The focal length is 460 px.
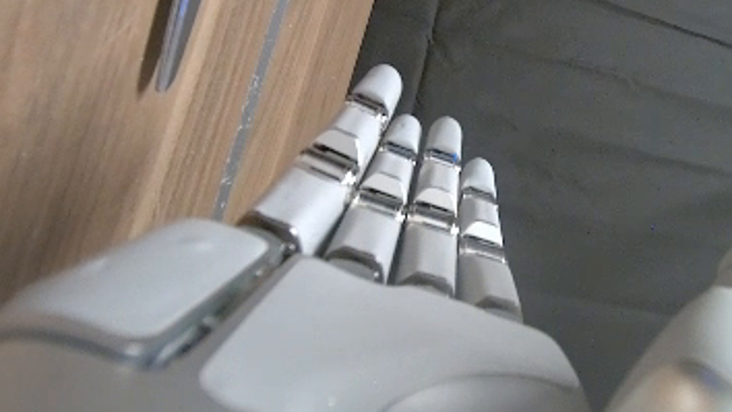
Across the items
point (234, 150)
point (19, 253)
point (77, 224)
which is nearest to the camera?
point (19, 253)

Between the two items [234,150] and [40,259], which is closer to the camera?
[40,259]

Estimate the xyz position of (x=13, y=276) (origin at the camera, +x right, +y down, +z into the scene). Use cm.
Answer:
(-11.8, 2.2, 20.1)

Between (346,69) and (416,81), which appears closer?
(346,69)

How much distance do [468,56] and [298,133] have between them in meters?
0.257

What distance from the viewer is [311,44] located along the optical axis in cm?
41.2

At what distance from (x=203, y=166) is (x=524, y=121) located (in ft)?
1.350

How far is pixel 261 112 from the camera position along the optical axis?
36.0 centimetres

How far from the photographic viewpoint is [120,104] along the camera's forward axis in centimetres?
22.2

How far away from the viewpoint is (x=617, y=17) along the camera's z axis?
1.812 ft

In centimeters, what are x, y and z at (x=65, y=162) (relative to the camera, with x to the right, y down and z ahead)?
(-10.6, -1.6, 20.4)

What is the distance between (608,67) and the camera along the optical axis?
55.6 cm

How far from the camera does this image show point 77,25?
0.619 feet

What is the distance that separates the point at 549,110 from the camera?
1.868 ft

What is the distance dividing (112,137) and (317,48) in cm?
23.8

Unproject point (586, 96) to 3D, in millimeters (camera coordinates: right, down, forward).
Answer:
(294, -137, 562)

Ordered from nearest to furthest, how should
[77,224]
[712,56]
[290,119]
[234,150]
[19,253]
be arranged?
[19,253]
[77,224]
[234,150]
[290,119]
[712,56]

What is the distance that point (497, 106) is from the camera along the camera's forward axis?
22.75 inches

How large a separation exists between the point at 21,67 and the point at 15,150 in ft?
0.084

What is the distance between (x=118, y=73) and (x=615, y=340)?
0.601 meters

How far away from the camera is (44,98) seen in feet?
0.612

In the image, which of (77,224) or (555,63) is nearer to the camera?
(77,224)

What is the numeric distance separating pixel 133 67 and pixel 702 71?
0.651 meters
